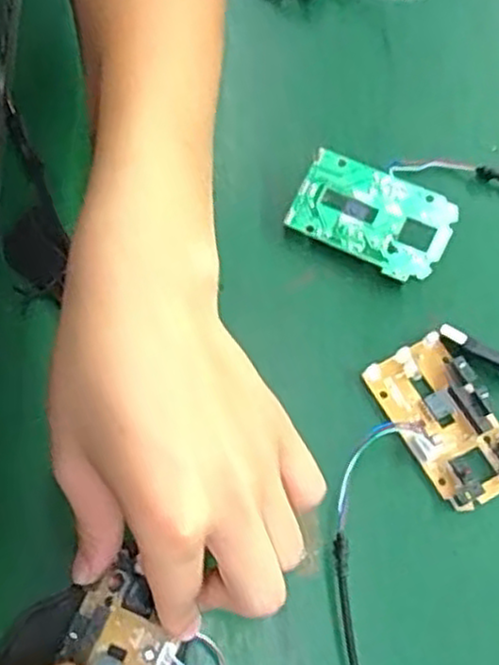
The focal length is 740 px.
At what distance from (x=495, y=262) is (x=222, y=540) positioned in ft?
0.763

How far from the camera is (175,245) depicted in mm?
273

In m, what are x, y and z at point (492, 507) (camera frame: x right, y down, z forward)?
(0.112, 0.081, 0.354)

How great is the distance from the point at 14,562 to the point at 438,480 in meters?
0.196

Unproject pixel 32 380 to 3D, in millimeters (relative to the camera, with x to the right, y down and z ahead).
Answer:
(-106, 23, 352)

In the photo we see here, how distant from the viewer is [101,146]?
27.5cm

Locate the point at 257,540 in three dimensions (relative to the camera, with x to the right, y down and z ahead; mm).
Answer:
(3, 75, 266)

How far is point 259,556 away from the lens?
26.7 centimetres

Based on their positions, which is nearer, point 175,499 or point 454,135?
point 175,499

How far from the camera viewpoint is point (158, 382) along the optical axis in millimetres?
250

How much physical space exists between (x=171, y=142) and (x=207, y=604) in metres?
0.180

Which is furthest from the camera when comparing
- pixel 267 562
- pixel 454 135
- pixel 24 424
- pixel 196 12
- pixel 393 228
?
pixel 454 135

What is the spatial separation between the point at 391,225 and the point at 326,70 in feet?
0.425

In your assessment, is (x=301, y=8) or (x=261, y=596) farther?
(x=301, y=8)

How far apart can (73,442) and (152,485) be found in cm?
3.8

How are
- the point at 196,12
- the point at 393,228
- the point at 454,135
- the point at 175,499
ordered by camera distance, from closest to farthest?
the point at 175,499 → the point at 196,12 → the point at 393,228 → the point at 454,135

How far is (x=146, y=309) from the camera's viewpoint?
0.255 metres

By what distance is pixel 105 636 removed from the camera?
304 mm

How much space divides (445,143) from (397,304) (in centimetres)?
11.0

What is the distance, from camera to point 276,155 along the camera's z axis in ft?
1.377

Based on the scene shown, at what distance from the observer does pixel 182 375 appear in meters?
0.256

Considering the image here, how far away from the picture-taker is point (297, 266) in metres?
0.393

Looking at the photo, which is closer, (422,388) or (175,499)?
(175,499)
